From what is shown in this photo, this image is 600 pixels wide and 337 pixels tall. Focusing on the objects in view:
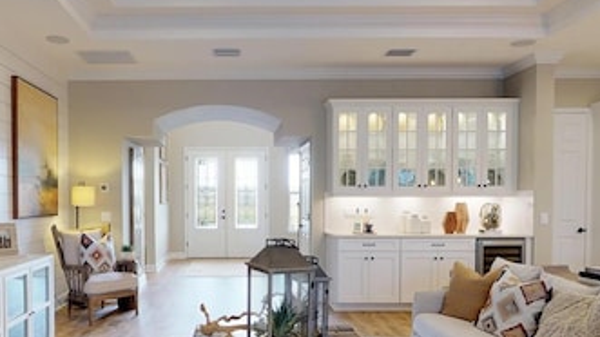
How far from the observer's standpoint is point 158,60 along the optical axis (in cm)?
548

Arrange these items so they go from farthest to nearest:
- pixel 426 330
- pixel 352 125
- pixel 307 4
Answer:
pixel 352 125, pixel 307 4, pixel 426 330

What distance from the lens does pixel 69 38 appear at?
4.64m

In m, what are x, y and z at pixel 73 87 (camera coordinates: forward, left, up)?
(5.91, 2.81, 1.00)

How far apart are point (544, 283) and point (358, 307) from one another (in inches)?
108

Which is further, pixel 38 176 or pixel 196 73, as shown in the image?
pixel 196 73

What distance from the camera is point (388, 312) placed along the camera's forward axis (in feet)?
18.5

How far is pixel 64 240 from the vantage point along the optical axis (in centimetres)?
491

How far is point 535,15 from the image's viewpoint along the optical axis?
514 centimetres

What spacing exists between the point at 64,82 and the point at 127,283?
8.57 feet

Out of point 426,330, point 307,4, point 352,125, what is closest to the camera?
point 426,330

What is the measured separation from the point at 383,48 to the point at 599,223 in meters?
3.33

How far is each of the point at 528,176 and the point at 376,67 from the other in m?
2.09

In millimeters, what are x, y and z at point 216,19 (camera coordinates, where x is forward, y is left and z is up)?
(4755, 815, 1398)

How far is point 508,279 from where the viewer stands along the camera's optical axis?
3326 millimetres

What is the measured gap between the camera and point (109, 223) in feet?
19.3

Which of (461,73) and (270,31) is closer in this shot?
(270,31)

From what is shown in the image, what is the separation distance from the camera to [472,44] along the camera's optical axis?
5.37 m

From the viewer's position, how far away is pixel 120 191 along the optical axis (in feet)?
19.7

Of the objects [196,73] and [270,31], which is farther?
[196,73]

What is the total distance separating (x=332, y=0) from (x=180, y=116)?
261cm

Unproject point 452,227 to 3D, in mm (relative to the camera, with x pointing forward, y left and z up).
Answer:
(6116, -1745, -716)

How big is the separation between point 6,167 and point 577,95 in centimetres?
640
